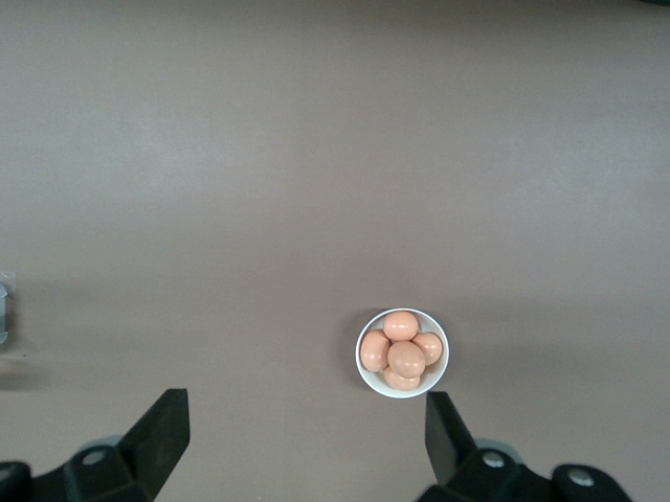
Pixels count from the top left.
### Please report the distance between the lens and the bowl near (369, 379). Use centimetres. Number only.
52.2

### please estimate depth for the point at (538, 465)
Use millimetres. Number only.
578

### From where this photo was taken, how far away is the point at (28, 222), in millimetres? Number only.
542

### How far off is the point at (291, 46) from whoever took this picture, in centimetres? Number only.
51.9

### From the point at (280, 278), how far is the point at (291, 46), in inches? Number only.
11.9

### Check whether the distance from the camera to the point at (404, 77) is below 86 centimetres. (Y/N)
Y.

